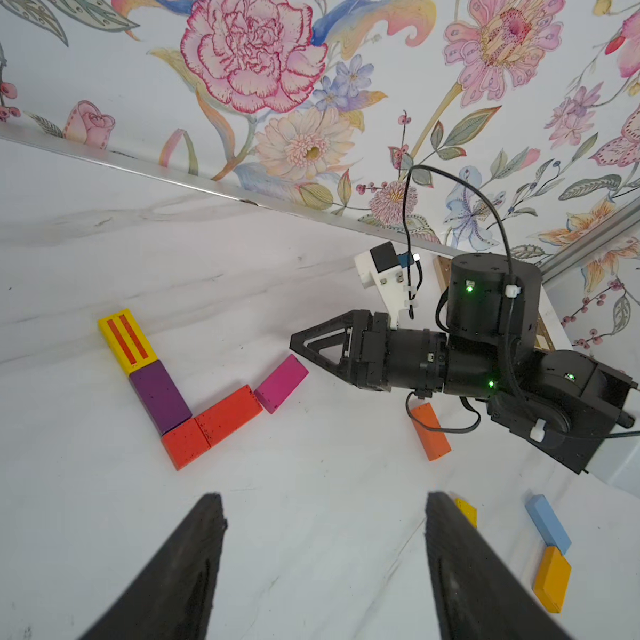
For the next grasp on the red block, shift left or shift right? -> Left
What's the forward offset of the red block from the fingertips along the tool axis (cm)? -> About 20.2 cm
